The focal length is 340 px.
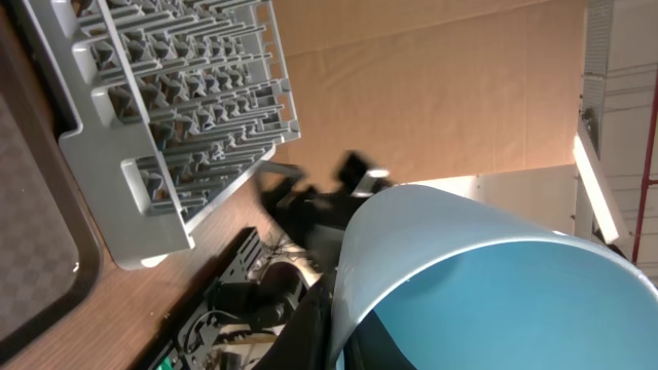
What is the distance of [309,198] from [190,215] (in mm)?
205

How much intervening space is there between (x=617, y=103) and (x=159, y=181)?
13.154 feet

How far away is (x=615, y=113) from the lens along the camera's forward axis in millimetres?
3101

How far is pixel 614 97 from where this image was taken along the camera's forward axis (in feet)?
10.040

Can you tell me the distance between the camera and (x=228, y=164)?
57.8 centimetres

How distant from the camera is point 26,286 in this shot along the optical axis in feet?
0.943

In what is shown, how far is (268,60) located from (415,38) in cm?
38.8

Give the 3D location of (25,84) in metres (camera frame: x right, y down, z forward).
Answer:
(-0.276, -0.091, 0.298)

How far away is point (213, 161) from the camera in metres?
0.568

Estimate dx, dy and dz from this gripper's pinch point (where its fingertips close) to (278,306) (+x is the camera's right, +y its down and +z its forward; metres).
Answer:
(-0.073, 0.135, 0.370)

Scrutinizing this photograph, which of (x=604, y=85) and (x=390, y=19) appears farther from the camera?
(x=604, y=85)

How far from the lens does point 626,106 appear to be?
305.8 centimetres

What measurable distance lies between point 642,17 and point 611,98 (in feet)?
2.172

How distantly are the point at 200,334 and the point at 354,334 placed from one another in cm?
47.8

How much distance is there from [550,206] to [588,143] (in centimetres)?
75.5

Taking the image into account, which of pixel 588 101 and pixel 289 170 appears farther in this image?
pixel 588 101

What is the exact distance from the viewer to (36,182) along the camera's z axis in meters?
0.304

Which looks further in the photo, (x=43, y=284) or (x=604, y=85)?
(x=604, y=85)

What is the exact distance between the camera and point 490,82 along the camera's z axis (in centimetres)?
86.2

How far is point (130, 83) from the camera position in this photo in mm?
302

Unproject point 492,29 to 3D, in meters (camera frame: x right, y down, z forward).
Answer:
(0.402, -0.389, 0.823)

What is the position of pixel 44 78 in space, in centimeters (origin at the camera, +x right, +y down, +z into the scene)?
(-27.5, -10.3, 31.7)

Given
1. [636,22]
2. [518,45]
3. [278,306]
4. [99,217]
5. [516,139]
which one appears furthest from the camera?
[636,22]

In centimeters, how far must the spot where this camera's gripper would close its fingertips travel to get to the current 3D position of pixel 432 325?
4.6

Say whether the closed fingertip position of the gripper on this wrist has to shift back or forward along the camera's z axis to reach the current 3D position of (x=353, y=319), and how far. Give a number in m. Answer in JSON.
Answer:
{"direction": "back", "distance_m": 0.029}

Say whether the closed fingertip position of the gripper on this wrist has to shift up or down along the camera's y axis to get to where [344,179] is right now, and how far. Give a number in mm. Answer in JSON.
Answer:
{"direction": "up", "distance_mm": 41}

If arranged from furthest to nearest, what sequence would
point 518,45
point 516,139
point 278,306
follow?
1. point 516,139
2. point 518,45
3. point 278,306
